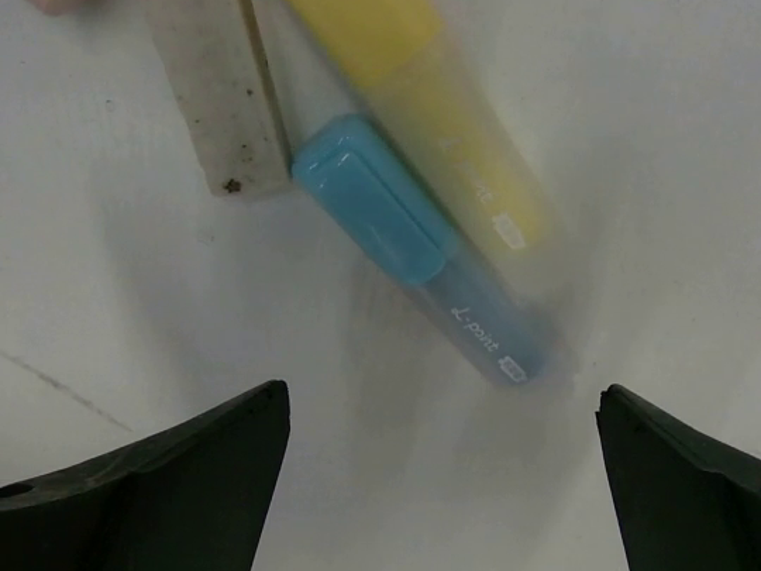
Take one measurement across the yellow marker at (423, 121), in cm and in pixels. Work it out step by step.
Actual size ≈ 2.5 cm
Endpoints: (395, 143), (475, 83)
Apparent size = √((475 - 395)² + (143 - 83)²) = 100 px
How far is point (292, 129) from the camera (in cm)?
14.0
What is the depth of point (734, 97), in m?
0.142
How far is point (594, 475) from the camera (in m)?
0.241
